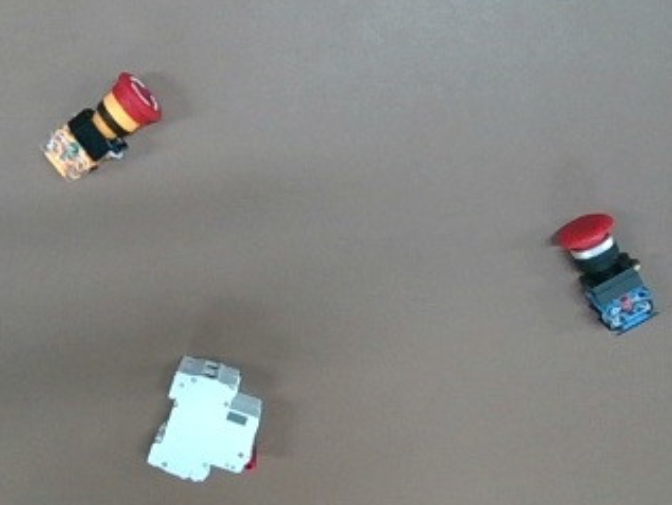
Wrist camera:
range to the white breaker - 22.5 in.
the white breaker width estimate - 2.4 in.
